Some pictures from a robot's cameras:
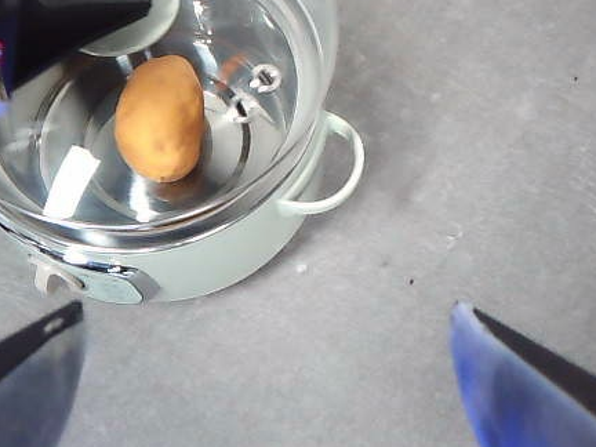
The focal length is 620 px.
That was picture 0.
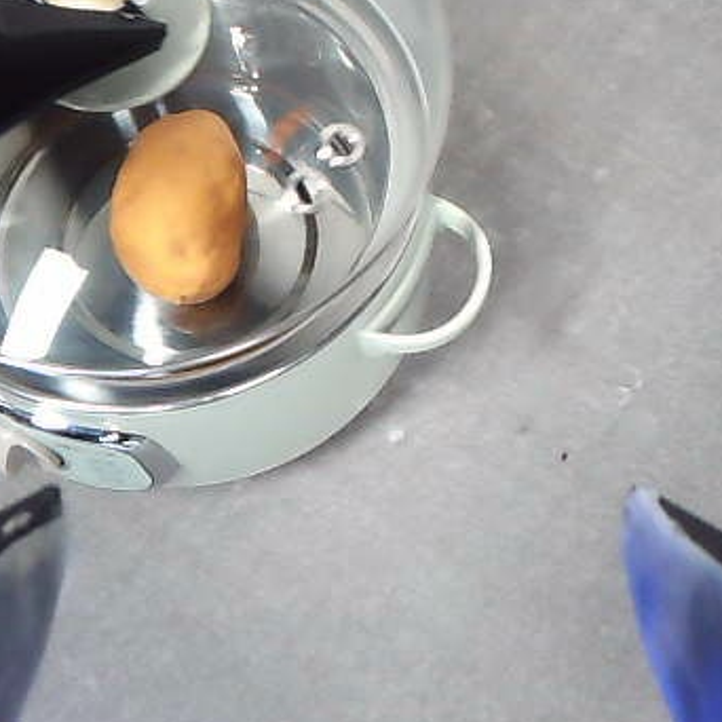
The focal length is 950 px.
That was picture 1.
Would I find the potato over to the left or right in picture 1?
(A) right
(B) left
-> (B)
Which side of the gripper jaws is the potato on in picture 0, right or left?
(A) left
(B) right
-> (A)
